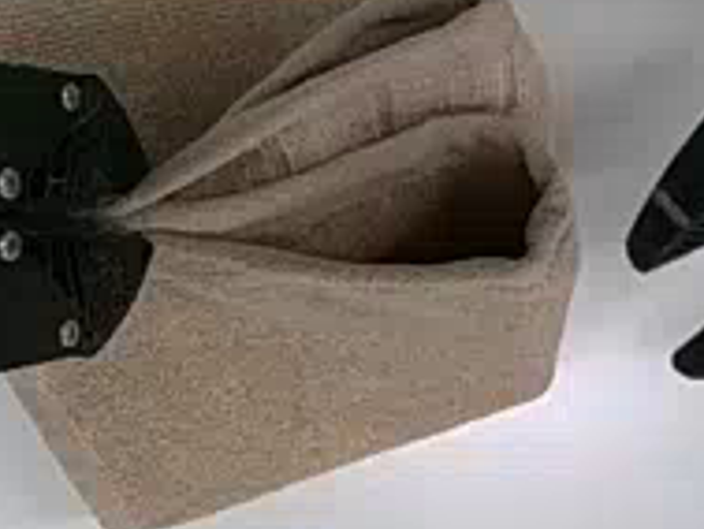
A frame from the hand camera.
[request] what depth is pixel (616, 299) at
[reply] 379 mm
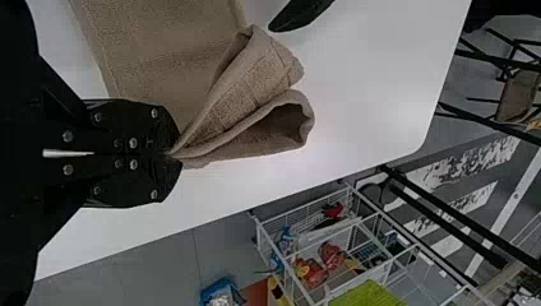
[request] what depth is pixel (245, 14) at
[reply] 357 mm
